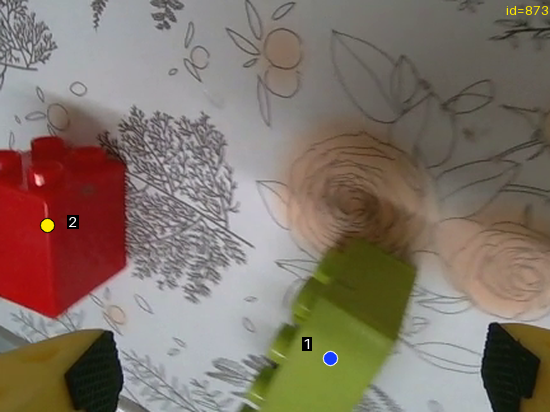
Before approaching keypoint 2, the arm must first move 6.6 cm to the left and 0.1 cm up.
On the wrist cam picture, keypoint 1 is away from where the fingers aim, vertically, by 1.4 cm down.
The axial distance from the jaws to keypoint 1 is 1.1 cm.
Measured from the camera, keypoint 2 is 13.1 cm away.
